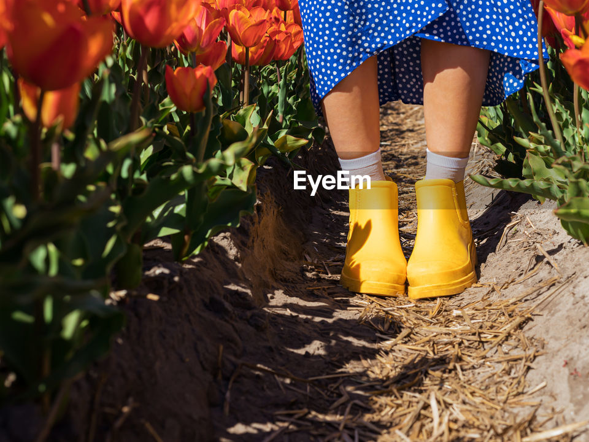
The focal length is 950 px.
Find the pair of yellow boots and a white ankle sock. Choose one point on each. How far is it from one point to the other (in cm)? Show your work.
Pair of yellow boots: at (429, 250), depth: about 153.9 cm
White ankle sock: at (364, 165), depth: about 160.0 cm
Difference across the image: about 17.5 cm
Depth difference = 160.0 - 153.9 = 6.1 cm
Straight-line distance = sqrt(difference across the image^2 + depth difference^2) = sqrt(17.5^2 + 6.1^2) = 18.5 cm
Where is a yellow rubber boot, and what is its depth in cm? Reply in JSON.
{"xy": [440, 242], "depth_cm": 154.6}
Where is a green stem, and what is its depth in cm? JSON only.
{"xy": [543, 78], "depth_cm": 132.3}
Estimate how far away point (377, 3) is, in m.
1.519
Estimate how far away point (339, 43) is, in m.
1.518
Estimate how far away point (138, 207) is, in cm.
112.0
